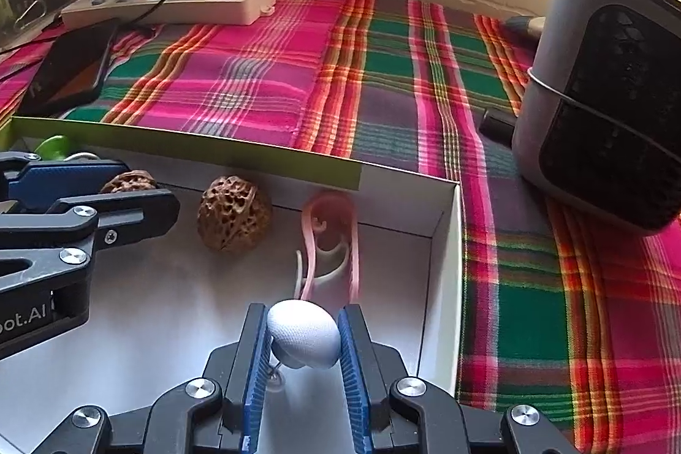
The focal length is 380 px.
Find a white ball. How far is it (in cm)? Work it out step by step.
Position in the image: (304, 331)
Edge pixels: (304, 301), (304, 366)
Size in pixels = 366 − 301 = 65 px
Actual size ≈ 2.0 cm
Distance from the camera = focal length × actual size / size in pixels = 380 × 2.0 / 65 = 11.7 cm
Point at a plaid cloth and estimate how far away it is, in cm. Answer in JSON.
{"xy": [610, 317], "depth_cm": 13.0}
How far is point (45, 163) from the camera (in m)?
0.123
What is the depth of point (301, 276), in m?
0.131
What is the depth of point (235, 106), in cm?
22.3
